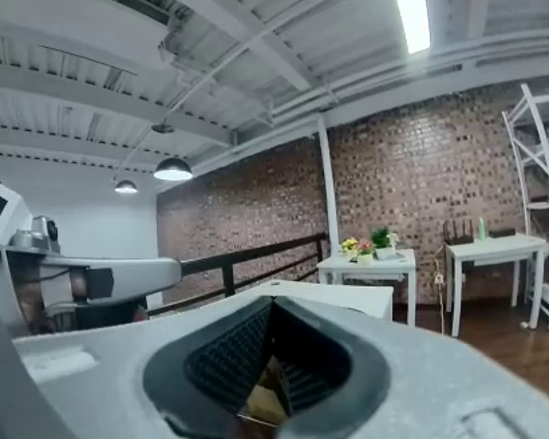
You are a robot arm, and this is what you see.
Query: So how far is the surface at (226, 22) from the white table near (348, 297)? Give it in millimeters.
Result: About 2005 mm.
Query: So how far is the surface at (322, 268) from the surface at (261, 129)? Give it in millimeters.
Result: About 2605 mm.
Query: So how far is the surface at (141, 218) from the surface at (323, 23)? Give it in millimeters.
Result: About 6246 mm.
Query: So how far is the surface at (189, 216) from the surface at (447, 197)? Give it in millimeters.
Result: About 4771 mm.
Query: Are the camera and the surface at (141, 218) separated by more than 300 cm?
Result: Yes.
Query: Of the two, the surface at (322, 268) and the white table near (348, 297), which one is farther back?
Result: The surface at (322, 268).
